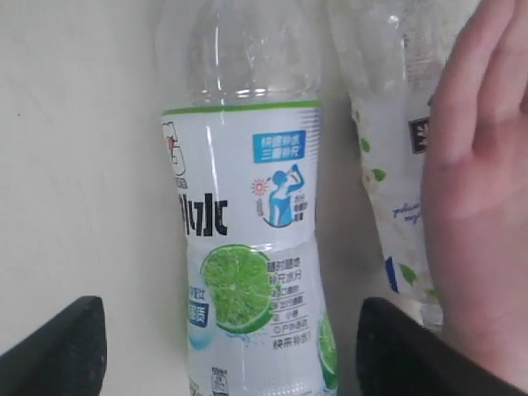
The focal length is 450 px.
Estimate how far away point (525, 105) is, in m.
0.170
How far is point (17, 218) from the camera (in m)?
0.197
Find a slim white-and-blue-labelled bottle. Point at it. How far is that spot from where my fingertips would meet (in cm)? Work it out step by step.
Where the fingertips would meet: at (237, 332), depth ≈ 12.0 cm
Slim white-and-blue-labelled bottle: at (239, 69), depth ≈ 17.1 cm
Forward = object depth - fingertip depth = 17.1 - 12.0 = 5.1 cm
Right of the fingertips ≈ 0.2 cm
Down from the fingertips ≈ -8.4 cm
Distance = sqrt(forward^2 + right^2 + down^2) = sqrt(5.1^2 + 0.2^2 + (-8.4)^2) = 9.8 cm
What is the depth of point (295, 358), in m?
0.187
